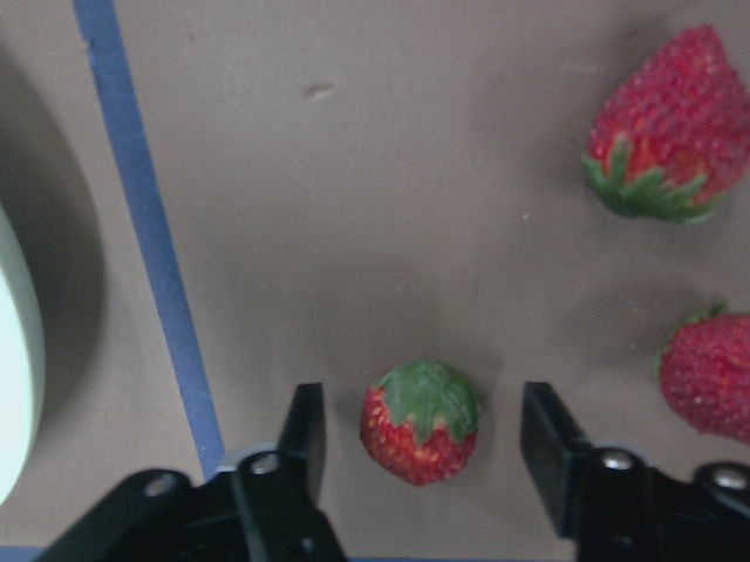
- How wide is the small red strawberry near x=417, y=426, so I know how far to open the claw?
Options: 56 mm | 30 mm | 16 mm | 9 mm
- 30 mm
